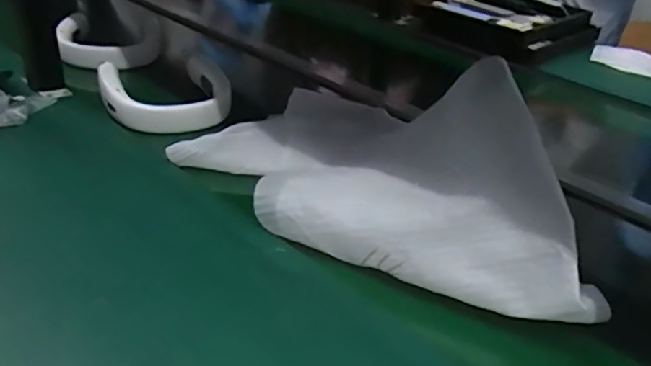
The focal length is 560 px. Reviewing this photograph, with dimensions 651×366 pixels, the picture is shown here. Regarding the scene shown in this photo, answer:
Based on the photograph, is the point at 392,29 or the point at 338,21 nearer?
the point at 392,29

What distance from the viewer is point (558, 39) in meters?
1.361

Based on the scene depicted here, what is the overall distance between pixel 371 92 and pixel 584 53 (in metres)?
0.582

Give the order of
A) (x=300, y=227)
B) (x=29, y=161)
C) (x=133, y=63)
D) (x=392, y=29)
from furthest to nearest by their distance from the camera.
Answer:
(x=392, y=29)
(x=133, y=63)
(x=29, y=161)
(x=300, y=227)

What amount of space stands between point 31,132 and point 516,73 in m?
1.045

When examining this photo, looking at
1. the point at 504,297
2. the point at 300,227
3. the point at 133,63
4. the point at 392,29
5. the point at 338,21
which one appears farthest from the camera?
the point at 338,21

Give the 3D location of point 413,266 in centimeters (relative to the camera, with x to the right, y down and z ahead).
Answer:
(8.7, 8.2, 55.2)

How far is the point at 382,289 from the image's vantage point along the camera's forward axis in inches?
23.76

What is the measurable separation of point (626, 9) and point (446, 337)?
142.1cm

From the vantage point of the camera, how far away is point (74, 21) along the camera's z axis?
1070mm

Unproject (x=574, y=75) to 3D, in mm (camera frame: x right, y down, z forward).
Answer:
(598, -260, 1342)

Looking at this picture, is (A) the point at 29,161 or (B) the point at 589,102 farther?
(B) the point at 589,102

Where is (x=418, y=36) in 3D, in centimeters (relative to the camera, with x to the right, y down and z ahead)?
(24.9, -39.4, 149.5)

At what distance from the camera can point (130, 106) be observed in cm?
80.3

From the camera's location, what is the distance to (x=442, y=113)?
0.717m

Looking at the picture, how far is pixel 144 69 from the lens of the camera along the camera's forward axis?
1.060 meters

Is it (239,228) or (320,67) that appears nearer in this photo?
(239,228)

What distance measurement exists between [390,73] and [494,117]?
99.0 cm

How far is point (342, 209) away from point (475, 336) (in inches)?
7.59

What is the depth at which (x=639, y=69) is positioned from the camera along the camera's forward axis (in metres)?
1.361

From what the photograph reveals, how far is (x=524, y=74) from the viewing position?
52.25 inches

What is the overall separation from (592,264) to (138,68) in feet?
4.500

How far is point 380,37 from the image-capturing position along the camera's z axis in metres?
1.628
